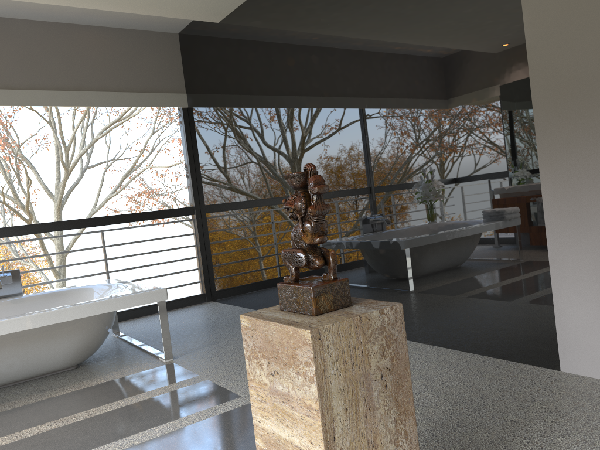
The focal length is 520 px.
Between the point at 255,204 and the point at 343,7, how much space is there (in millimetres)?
1962

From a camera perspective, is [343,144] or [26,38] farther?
[26,38]

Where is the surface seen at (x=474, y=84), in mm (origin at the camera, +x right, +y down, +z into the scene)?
(928, -720, 2767)

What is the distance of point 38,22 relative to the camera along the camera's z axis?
4.95 meters

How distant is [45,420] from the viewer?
2.73 meters

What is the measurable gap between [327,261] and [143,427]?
5.47 feet

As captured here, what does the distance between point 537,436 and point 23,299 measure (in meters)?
3.79

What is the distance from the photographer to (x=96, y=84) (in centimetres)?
522

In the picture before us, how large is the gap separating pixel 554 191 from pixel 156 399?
2327 mm

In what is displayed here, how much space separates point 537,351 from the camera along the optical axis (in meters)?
2.65

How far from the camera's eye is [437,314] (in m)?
3.16

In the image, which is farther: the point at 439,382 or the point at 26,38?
the point at 26,38

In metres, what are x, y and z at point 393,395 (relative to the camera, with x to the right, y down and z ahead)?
(0.23, 0.43, 1.27)

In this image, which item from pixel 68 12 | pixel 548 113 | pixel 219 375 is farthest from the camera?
pixel 68 12

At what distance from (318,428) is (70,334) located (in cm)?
282

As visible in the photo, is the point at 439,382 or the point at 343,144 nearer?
the point at 439,382

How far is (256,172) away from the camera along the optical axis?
472cm

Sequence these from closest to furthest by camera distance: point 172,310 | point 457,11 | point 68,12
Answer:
point 457,11 < point 68,12 < point 172,310

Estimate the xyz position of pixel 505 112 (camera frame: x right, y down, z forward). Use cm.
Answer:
(104, -55, 264)

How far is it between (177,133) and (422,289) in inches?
226

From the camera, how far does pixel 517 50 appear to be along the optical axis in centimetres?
255

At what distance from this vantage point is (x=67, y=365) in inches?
142

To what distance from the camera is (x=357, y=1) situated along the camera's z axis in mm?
3411
